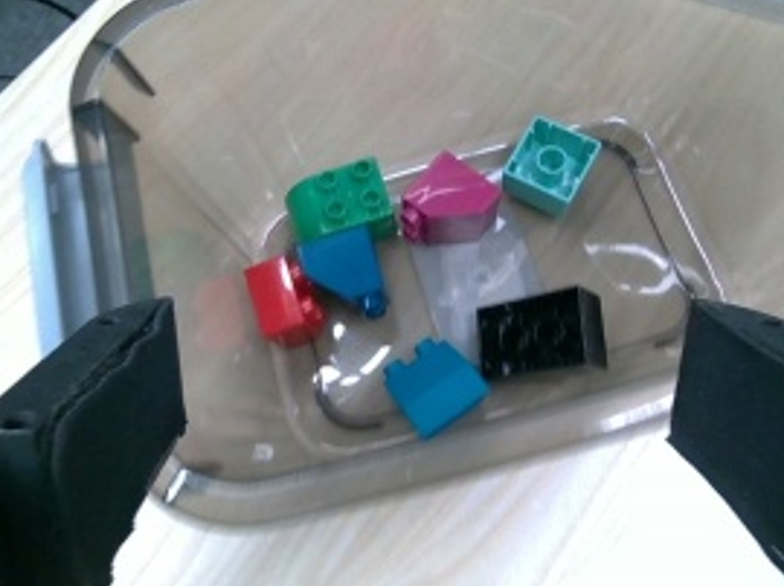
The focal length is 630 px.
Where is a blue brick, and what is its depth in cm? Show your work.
Pixel: (437, 387)
Edge pixels: (403, 406), (466, 361)
Size in the image = sqrt((466 - 403)^2 + (406 - 361)^2) = 77 px
Physical size: about 3.1 cm
Distance = focal length * physical size / size in the image = 630 * 3.1 / 77 = 25.4 cm
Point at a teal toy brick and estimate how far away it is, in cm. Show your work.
Pixel: (556, 152)
Edge pixels: (529, 201), (568, 130)
Size in the image = sqrt((568 - 529)^2 + (201 - 130)^2) = 81 px
Physical size: about 3.6 cm
Distance = focal length * physical size / size in the image = 630 * 3.6 / 81 = 28.0 cm
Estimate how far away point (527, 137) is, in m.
0.277
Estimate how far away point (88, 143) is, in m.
0.187
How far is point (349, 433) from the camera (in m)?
0.276
